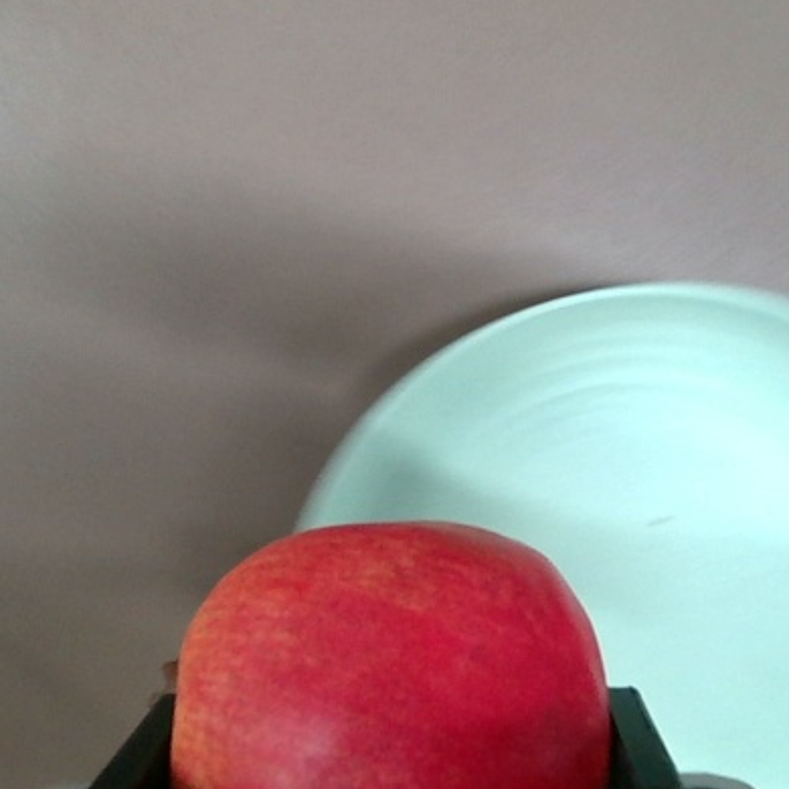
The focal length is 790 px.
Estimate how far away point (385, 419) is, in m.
0.25
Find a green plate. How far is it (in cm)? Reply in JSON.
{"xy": [781, 522], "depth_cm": 25.6}
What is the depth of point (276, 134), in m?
0.25
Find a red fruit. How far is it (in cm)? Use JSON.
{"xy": [391, 725], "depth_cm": 11.0}
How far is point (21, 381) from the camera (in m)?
0.27
